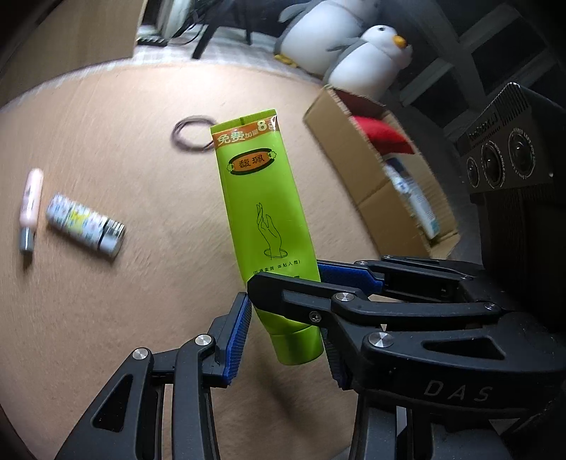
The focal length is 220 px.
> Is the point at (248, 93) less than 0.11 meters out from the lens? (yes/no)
No
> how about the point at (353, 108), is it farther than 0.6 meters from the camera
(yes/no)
No
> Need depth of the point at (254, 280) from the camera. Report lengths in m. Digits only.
0.102
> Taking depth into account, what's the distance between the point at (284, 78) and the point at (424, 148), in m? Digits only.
0.533
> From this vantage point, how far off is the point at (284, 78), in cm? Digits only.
31.2
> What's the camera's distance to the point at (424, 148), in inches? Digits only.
22.4
